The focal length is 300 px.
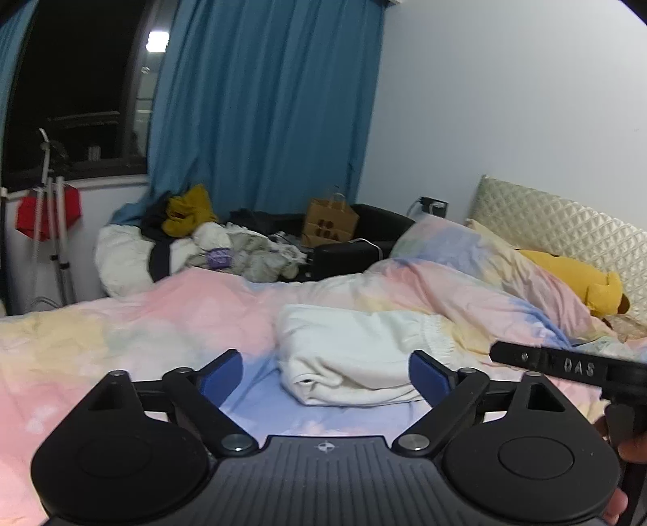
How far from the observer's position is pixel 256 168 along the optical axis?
1761 mm

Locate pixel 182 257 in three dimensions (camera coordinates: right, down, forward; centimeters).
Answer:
(-62.9, -9.5, 120.1)

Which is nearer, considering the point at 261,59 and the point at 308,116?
the point at 261,59

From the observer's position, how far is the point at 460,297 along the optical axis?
33.46 inches

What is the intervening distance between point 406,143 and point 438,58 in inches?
27.42

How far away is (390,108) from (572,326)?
187.6 centimetres

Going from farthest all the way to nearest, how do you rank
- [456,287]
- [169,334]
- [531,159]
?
[531,159] > [456,287] > [169,334]

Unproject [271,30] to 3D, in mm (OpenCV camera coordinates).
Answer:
(-356, -1566, 1390)

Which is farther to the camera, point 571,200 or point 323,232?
point 323,232

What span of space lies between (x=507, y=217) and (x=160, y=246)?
1.664 metres

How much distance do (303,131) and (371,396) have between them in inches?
70.14

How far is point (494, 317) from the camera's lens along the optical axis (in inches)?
30.56

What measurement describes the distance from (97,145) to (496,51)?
252.7cm

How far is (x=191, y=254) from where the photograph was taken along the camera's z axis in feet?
4.027

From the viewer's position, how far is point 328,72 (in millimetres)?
1697

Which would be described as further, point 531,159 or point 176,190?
point 176,190

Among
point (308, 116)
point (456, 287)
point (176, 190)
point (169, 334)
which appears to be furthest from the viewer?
point (308, 116)

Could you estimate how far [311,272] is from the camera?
1346 mm

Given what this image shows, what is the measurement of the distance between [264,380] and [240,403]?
3.09 inches

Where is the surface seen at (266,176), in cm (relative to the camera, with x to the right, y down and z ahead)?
(-37.6, -63.5, 176.1)

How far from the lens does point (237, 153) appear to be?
165.8 centimetres

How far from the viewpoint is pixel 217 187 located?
1647 mm

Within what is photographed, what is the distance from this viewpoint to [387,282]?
1.022 meters
